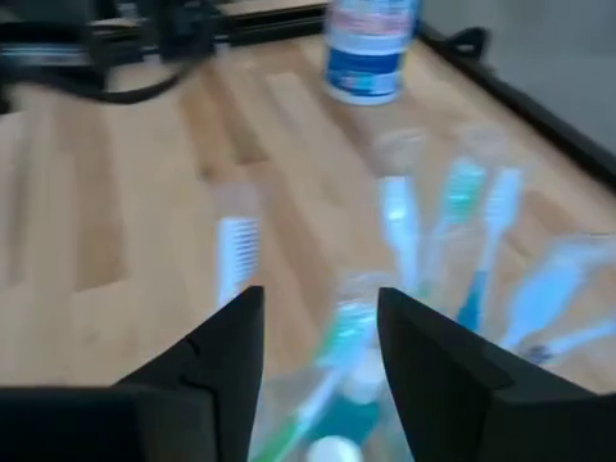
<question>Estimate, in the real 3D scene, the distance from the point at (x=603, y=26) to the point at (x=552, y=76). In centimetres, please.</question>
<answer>Close to 93.7 centimetres.</answer>
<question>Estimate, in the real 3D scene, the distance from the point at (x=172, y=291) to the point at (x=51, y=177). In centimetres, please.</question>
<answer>Close to 21.5 centimetres.</answer>
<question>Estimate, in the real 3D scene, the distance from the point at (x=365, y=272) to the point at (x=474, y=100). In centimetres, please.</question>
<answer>Close to 34.2 centimetres.</answer>
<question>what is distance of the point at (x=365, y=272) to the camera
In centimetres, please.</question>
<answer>About 37.2 centimetres.</answer>
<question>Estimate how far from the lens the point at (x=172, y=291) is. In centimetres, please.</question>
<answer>The point at (x=172, y=291) sits about 34.7 centimetres away.</answer>
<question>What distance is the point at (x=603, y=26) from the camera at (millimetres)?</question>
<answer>I'd estimate 2999 millimetres.</answer>
